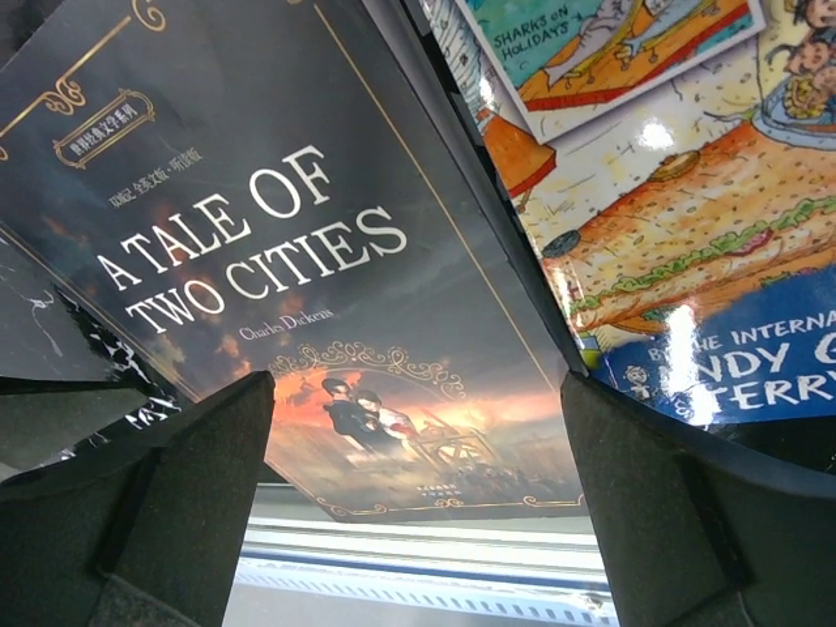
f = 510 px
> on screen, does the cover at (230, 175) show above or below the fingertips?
Above
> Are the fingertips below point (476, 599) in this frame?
No
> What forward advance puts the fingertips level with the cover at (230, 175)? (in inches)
0.9 inches
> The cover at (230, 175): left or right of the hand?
Left
